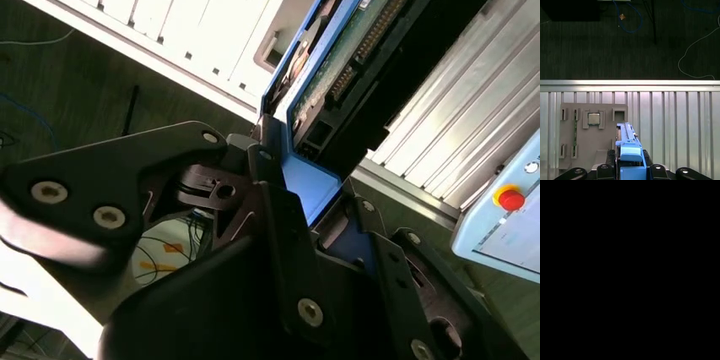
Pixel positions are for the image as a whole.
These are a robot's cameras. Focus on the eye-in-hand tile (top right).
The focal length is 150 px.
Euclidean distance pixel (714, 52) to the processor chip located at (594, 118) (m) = 1.38
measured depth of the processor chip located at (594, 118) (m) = 0.43
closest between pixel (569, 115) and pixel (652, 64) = pixel (569, 115)
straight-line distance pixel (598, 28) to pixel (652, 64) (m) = 0.58
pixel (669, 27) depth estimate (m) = 1.37
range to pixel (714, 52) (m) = 1.41
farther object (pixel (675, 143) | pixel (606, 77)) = pixel (606, 77)
